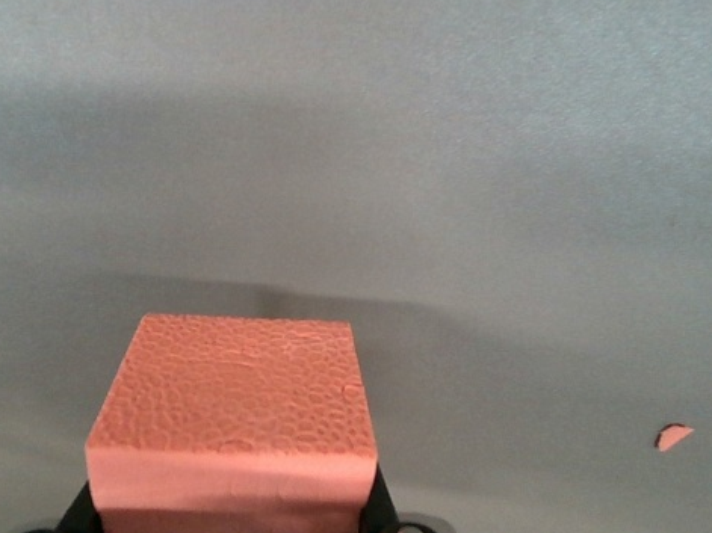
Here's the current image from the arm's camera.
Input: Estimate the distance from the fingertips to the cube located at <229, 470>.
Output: 4.4 cm away.
